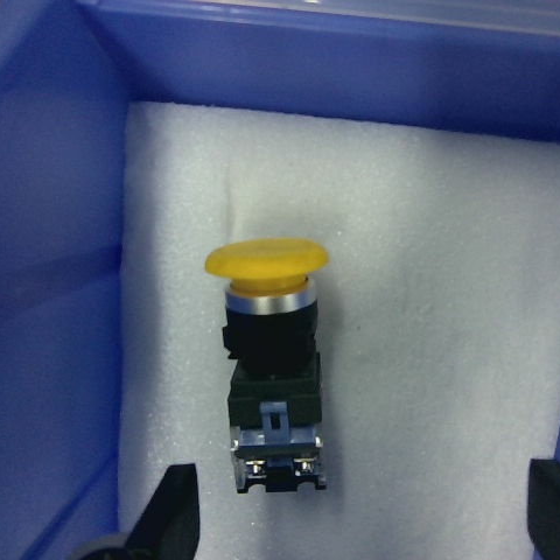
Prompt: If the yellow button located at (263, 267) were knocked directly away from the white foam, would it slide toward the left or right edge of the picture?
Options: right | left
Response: left

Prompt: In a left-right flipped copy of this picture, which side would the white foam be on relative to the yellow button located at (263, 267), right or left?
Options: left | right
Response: left

